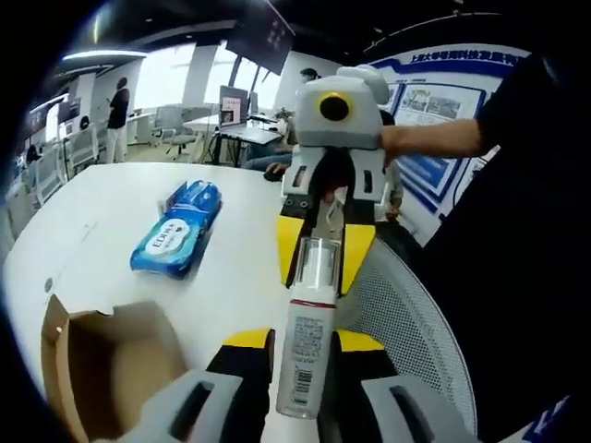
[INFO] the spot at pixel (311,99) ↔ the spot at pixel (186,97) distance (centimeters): 446.0
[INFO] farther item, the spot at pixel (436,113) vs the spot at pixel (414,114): spot at pixel (414,114)
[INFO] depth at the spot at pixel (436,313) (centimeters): 18.0
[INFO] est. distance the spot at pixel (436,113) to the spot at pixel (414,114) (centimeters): 29.5
